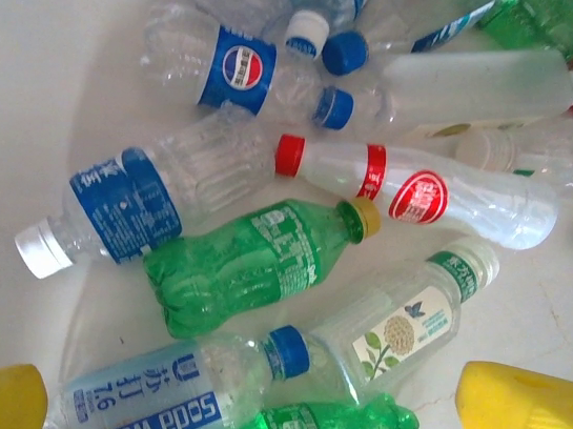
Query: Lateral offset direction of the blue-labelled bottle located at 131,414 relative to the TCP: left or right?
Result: left
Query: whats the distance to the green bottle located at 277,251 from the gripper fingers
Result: 15.4 cm
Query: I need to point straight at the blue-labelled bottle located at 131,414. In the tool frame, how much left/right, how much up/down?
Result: left: 6.1 cm and down: 10.9 cm
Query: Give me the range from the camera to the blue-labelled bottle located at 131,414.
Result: 21.6 cm
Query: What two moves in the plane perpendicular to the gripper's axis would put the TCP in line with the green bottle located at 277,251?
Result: right: 1.7 cm and down: 4.5 cm
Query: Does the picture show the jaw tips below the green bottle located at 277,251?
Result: yes
